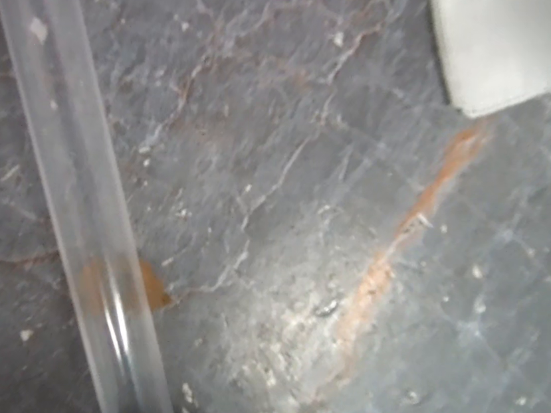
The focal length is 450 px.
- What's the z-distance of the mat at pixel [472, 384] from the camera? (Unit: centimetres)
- 11.6 centimetres
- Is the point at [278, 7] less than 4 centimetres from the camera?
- no
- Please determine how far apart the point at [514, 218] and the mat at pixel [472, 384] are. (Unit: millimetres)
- 36 millimetres
